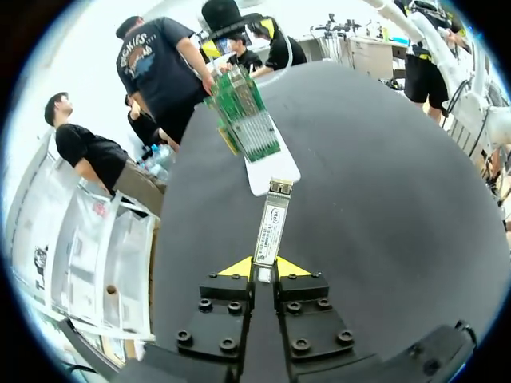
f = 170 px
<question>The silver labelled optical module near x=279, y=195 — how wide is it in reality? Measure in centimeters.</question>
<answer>1.4 centimeters</answer>
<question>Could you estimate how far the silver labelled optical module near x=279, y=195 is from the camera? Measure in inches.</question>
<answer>4.1 inches</answer>
